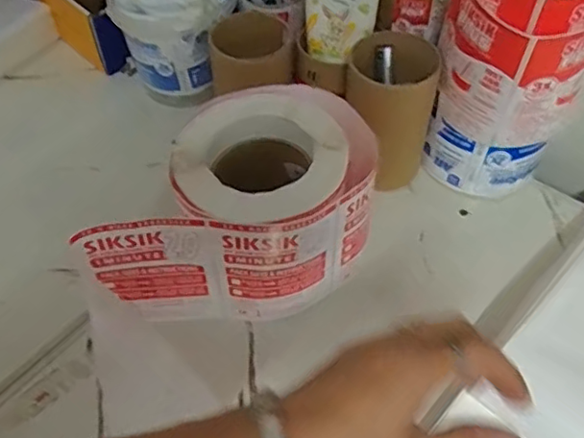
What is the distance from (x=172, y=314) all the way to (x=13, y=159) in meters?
0.25

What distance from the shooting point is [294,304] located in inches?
19.07

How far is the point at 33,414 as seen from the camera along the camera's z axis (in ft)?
1.48

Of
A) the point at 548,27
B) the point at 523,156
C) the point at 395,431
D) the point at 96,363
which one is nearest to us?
the point at 395,431

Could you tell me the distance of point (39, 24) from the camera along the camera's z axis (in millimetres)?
714

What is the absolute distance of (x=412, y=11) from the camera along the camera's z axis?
0.54 m

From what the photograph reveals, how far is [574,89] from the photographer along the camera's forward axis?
467mm

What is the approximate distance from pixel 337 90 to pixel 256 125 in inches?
4.56

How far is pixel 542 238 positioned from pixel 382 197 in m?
0.15

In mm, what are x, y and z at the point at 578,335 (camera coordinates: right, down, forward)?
(203, 83, 416)

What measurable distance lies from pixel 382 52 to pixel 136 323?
12.59 inches

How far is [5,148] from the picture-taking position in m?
0.61

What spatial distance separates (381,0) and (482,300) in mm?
285

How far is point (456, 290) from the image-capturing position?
51.8 cm

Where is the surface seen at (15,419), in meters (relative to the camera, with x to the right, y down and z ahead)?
(-0.211, 0.153, 0.448)

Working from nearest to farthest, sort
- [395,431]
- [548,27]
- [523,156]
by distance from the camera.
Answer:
[395,431] → [548,27] → [523,156]

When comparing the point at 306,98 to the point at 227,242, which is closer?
the point at 227,242

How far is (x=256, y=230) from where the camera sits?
0.40m

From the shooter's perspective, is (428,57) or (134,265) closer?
(134,265)

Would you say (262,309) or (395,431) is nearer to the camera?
(395,431)

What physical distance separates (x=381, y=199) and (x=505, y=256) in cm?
12.5

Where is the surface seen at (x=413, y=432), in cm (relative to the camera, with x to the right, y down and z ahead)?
(5.6, 9.8, 27.0)

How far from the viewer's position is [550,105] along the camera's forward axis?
1.547 feet
